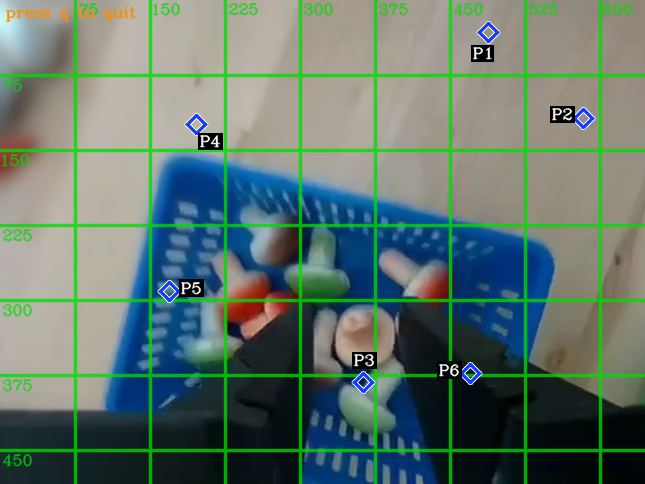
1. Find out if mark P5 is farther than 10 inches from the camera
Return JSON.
{"result": false}
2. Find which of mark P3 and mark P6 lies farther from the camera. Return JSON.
{"result": "mark P3"}
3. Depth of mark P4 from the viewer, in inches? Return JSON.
{"result_in": 9}
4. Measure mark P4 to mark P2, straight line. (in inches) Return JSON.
{"result_in": 8}
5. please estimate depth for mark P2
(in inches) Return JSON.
{"result_in": 8}
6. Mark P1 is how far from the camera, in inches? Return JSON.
{"result_in": 9}
